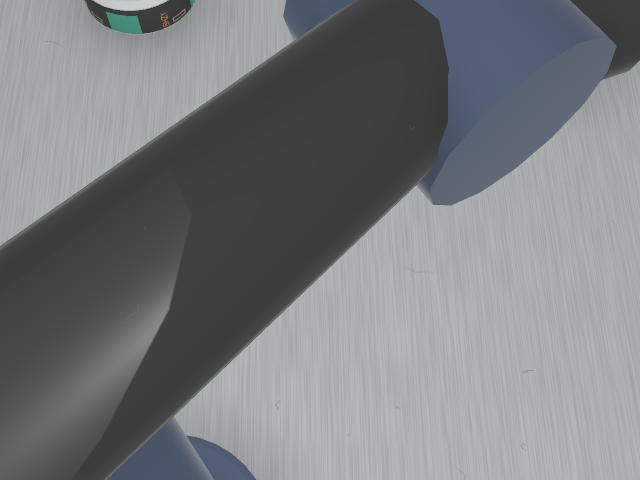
### From where the camera is, is pixel <228, 463> the more distant one compared to pixel <142, 39>? Reply YES or NO.
NO

### From where the camera is, is pixel <234, 55> the more distant one compared to pixel <397, 57>? Reply YES or NO.
YES

### From where the camera is, is pixel <449, 379> the more distant one compared to pixel <137, 179>? Reply YES or NO.
YES

